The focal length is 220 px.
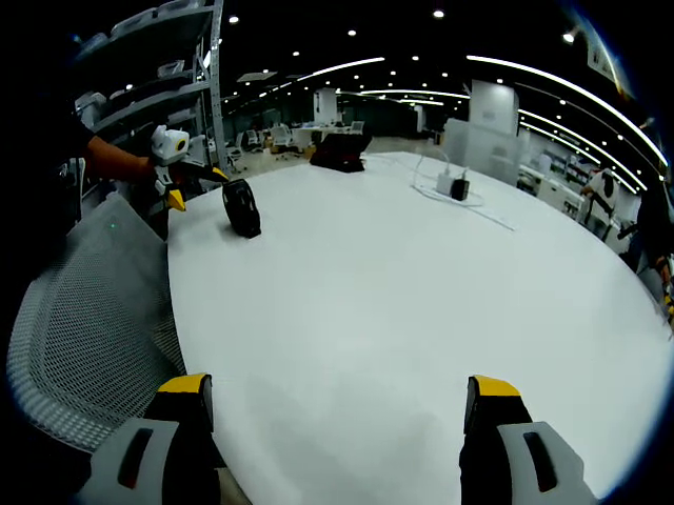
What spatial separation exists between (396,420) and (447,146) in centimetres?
126.6

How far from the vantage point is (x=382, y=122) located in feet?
14.923

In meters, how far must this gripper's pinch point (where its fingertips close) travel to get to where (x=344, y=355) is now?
0.054

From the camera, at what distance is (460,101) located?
11.255 ft

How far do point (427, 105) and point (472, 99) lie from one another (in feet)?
5.133

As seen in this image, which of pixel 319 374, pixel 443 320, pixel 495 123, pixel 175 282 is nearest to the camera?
pixel 319 374

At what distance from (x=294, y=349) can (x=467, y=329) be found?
0.165 meters

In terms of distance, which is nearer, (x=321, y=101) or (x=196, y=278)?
(x=196, y=278)

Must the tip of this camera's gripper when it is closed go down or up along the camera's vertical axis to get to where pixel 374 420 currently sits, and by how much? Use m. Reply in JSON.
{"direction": "down", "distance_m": 0.049}

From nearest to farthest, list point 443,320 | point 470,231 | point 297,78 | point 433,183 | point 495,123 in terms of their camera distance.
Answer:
point 443,320
point 470,231
point 433,183
point 495,123
point 297,78

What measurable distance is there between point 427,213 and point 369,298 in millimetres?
239

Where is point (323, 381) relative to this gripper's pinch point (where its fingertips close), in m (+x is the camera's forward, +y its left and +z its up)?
(0.034, 0.017, -0.028)

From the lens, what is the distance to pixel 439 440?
0.113 m

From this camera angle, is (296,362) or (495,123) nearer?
(296,362)

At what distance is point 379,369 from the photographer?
166mm

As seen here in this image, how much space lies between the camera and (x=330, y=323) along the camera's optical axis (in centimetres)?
20.4

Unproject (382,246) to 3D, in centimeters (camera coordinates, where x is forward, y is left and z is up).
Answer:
(29.8, -5.8, 2.7)

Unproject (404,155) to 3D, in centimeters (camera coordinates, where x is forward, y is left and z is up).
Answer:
(79.4, -26.2, 45.1)

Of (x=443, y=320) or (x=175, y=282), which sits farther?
(x=175, y=282)

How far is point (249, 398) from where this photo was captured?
14.4 centimetres

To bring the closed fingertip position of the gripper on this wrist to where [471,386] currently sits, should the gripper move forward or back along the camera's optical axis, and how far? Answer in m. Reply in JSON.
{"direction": "back", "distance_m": 0.033}

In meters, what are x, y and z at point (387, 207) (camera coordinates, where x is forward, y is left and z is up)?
(0.392, -0.086, 0.108)

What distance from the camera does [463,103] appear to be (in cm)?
339.7

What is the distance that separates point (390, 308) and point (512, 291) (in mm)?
170

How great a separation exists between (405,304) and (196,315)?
8.99 inches

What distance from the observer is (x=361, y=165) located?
0.613m

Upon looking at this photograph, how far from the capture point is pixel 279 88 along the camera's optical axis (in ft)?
13.541
